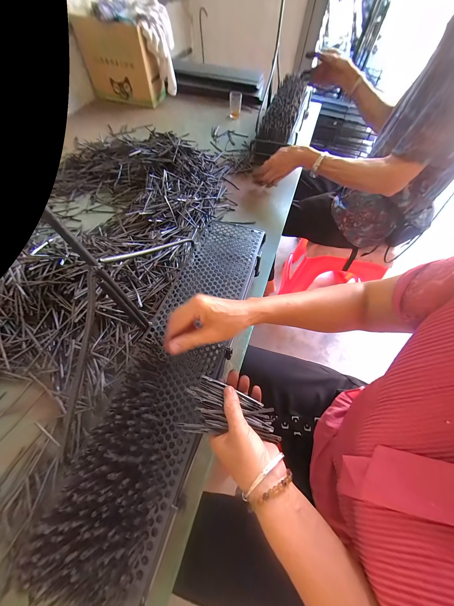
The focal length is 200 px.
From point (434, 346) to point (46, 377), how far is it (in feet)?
1.952

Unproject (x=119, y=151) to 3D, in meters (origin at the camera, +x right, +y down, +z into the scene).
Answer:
(-0.371, -0.522, 0.706)

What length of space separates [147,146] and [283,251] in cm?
95.3

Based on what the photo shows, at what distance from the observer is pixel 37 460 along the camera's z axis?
330 mm

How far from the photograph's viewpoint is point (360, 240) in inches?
27.80

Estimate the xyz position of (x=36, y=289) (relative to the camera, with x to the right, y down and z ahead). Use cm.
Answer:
(-40.0, -2.9, 42.9)

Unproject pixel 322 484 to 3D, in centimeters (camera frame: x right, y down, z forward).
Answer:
(14.8, 27.9, 31.4)

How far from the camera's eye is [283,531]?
0.197m

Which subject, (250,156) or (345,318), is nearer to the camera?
(345,318)

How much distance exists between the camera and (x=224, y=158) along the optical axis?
2.652 ft

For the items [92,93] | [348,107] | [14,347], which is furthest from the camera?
[348,107]

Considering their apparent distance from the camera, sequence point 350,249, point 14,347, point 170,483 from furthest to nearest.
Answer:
point 350,249 → point 14,347 → point 170,483

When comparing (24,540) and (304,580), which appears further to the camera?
(24,540)

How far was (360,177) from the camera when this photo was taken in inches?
20.03

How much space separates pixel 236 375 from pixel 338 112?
87.73 inches

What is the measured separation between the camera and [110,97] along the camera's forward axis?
1.043m

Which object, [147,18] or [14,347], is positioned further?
[147,18]

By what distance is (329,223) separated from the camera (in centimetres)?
71.7

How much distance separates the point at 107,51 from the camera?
87.9cm

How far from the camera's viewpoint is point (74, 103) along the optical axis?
1.083m

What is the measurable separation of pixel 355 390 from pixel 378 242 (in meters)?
0.582

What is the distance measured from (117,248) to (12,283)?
0.212 meters

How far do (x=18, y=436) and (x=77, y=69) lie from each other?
151.3 cm
